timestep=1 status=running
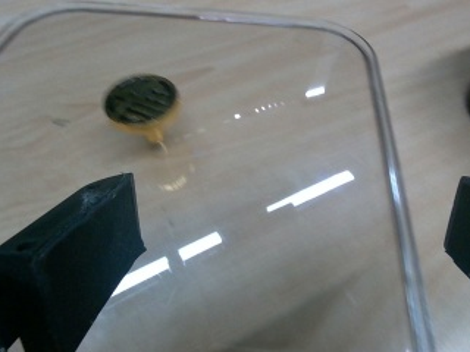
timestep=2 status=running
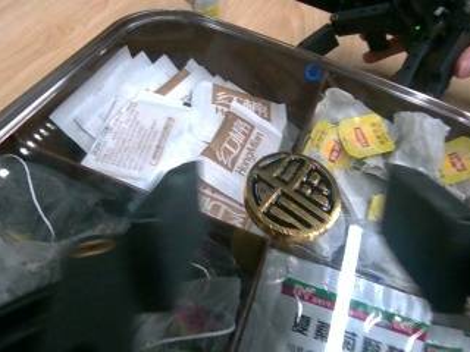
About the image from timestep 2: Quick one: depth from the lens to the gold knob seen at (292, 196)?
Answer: 0.104 meters.
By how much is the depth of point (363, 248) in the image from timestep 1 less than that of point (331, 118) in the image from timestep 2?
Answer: 0.056 meters.
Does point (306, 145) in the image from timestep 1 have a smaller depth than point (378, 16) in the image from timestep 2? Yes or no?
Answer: Yes.
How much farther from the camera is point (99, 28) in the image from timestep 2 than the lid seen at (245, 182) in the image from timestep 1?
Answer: 0.128 meters.
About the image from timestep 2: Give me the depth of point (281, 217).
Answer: 0.099 meters.
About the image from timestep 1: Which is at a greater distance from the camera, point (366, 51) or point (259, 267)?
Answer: Point (366, 51).
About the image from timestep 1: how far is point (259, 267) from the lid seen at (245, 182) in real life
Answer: 0.043 meters.
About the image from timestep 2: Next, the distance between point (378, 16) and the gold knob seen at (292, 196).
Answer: 0.213 meters.
